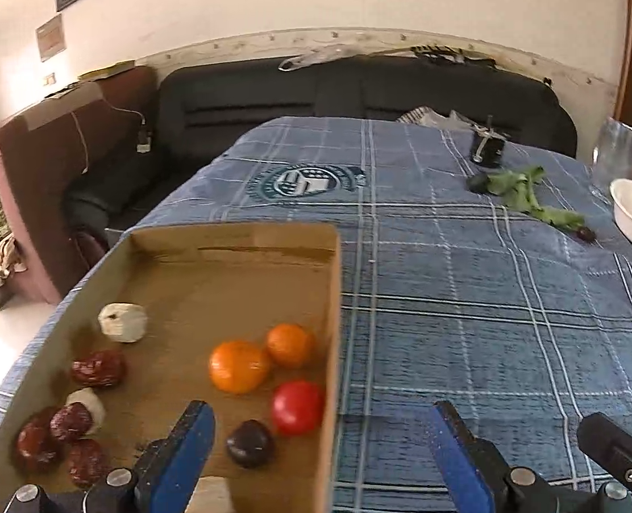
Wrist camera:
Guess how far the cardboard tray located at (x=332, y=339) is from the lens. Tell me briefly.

From the lens, the cardboard tray located at (x=332, y=339) is about 20.2 centimetres away.

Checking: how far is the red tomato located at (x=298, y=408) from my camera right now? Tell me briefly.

The camera sees the red tomato located at (x=298, y=408) at a depth of 16.7 centimetres.

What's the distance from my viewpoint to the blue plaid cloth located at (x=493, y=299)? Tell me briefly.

The blue plaid cloth located at (x=493, y=299) appears at a camera distance of 26.9 centimetres.

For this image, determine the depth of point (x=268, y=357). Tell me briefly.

Point (x=268, y=357) lies at roughly 20.1 centimetres from the camera.

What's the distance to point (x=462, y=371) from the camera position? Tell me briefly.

From the lens, point (x=462, y=371) is about 21.4 centimetres away.

